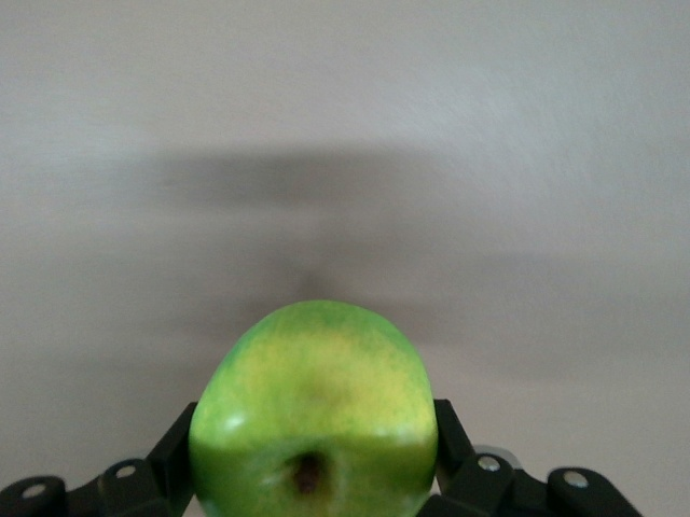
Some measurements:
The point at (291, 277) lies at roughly 26 centimeters from the camera.
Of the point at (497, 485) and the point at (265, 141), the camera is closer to the point at (497, 485).
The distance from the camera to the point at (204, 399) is 12 centimeters.
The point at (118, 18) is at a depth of 23 centimeters.
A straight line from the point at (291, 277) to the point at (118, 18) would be 17 centimeters long.
